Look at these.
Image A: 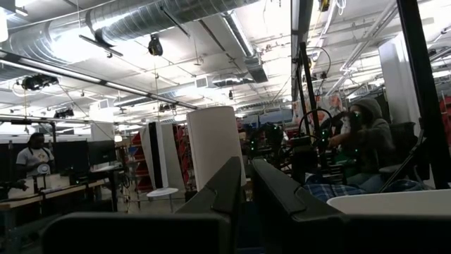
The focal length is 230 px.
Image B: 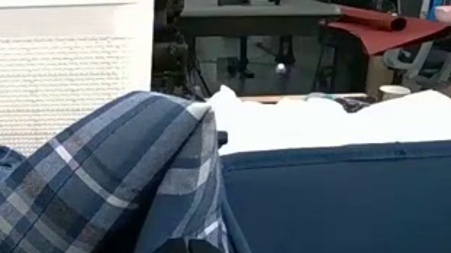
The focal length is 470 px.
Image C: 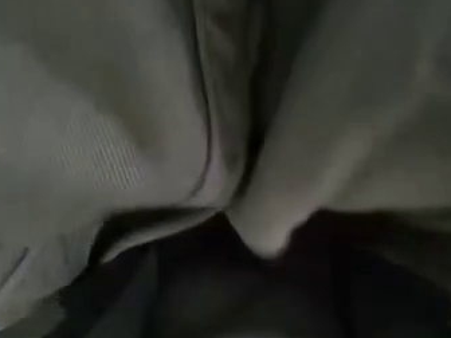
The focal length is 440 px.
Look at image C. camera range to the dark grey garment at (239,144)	0.09 m
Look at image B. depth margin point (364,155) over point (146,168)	0.21 m
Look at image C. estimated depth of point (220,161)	0.08 m
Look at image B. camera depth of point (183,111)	0.11 m
